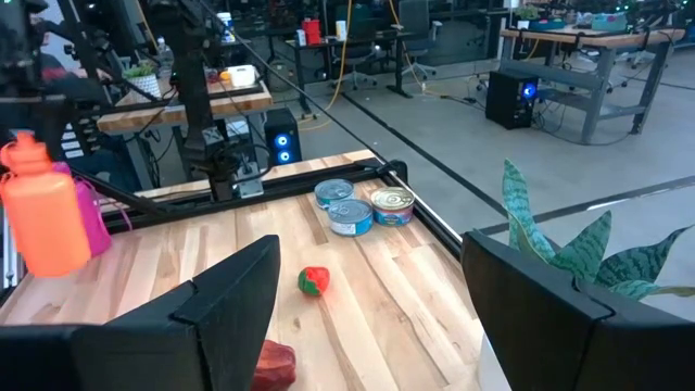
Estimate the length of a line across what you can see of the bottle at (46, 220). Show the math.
Physical size ≈ 19.7 cm
Opposite edges: (18, 132), (64, 274)
Size in the image = √((64 - 18)² + (274 - 132)²) = 149 px
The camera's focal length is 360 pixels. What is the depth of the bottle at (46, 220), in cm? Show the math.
Depth = focal length × physical size / size in the image = 360 × 19.7 / 149 = 47.6 cm
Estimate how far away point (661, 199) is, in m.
2.247
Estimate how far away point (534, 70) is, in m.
3.388
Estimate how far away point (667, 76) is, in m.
4.507
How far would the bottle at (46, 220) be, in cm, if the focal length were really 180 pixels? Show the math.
Depth = focal length × physical size / size in the image = 180 × 19.7 / 149 = 23.8 cm
